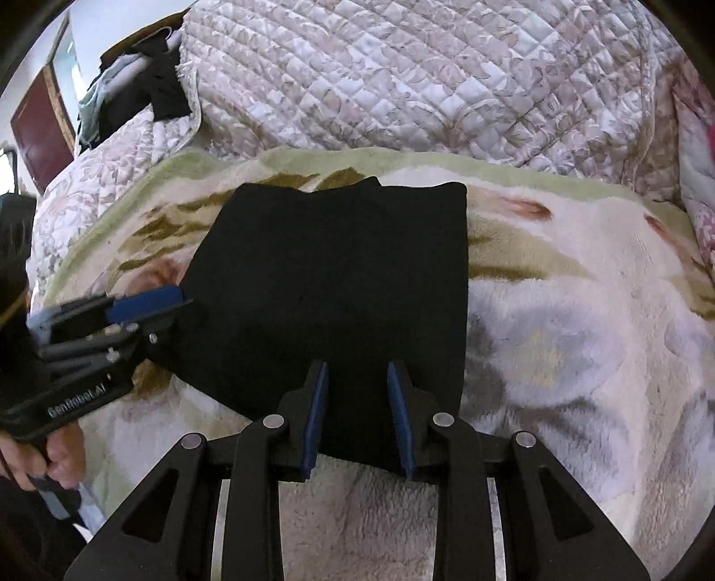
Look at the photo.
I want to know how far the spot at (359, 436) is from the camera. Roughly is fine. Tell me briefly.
The spot at (359, 436) sits about 12 cm away.
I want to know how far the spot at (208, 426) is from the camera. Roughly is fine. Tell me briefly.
The spot at (208, 426) sits about 13 cm away.
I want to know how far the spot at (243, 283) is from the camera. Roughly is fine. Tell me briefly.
The spot at (243, 283) sits about 17 cm away.
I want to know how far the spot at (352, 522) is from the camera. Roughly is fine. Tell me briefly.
The spot at (352, 522) sits about 9 cm away.
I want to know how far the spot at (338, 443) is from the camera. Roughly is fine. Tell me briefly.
The spot at (338, 443) sits about 12 cm away.
